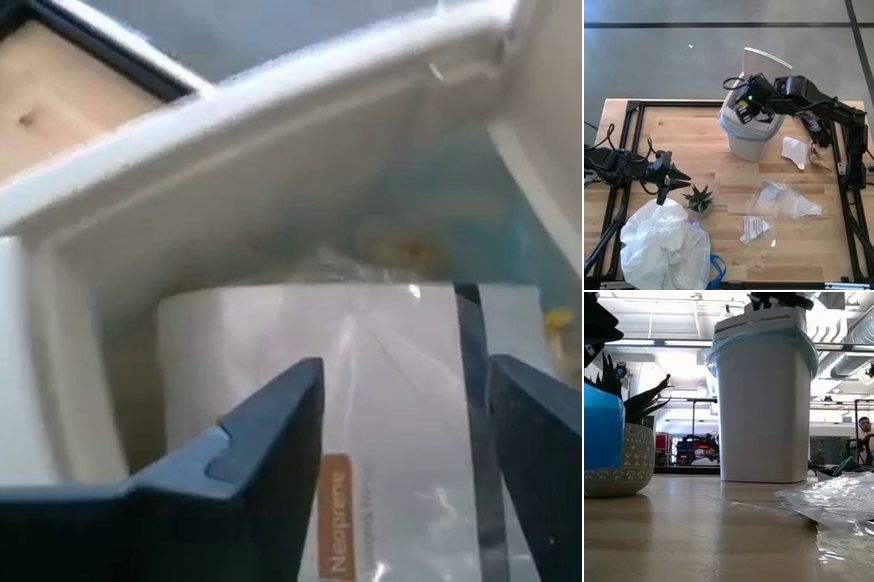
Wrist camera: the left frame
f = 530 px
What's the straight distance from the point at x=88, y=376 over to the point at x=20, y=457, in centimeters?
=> 2.3 centimeters
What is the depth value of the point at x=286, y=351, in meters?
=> 0.163 meters
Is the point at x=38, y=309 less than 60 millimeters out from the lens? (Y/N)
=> N
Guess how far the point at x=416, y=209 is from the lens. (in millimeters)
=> 185 millimeters
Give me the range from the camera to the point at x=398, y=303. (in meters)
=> 0.170 meters
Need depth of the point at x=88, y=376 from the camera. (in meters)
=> 0.122 meters
